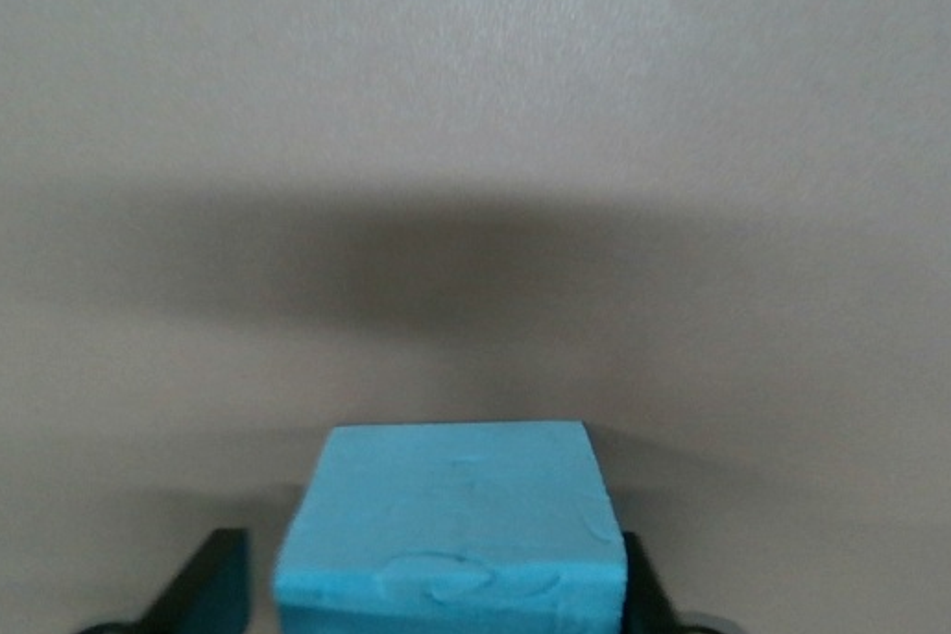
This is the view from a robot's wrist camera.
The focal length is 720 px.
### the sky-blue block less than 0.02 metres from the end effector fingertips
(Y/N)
N.

